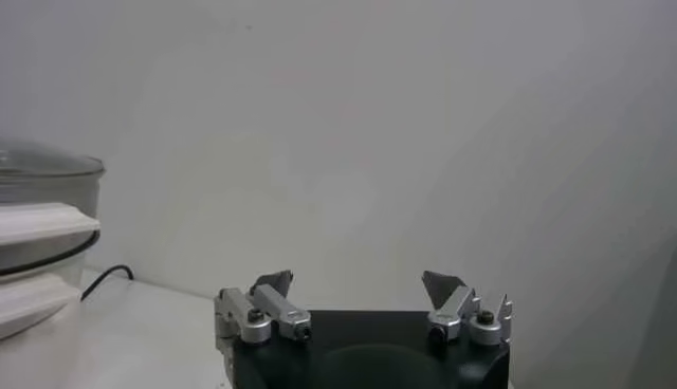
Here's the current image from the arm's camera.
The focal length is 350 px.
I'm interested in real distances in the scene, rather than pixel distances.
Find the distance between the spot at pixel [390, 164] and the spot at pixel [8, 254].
17.3 inches
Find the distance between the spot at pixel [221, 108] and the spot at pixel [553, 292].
23.8 inches
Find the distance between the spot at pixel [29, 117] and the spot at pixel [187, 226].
14.2 inches
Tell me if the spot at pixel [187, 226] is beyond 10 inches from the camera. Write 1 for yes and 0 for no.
1
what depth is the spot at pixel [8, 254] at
9.7 inches
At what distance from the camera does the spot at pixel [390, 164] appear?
21.3 inches
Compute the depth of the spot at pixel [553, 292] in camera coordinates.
20.9 inches
